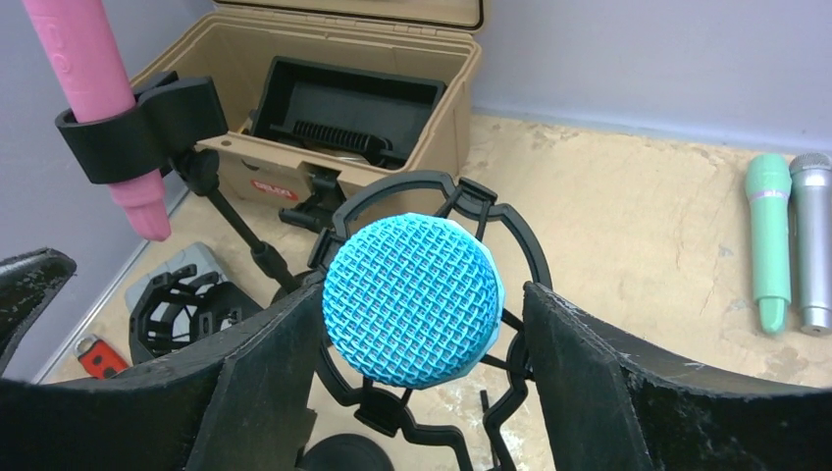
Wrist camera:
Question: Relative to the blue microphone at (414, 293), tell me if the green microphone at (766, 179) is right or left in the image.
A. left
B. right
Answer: B

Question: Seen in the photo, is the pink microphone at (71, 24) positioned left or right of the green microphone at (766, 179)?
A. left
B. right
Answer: A

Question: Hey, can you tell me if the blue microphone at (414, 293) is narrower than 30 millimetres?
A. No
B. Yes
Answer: A

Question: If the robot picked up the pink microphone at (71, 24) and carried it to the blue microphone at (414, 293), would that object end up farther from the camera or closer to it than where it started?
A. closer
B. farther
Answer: A

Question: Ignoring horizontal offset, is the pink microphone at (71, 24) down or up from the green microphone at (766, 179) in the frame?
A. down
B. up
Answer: B

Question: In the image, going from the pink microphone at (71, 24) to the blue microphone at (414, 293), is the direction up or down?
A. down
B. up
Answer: A

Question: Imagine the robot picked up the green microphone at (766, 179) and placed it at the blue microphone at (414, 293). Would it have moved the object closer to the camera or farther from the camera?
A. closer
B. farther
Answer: A

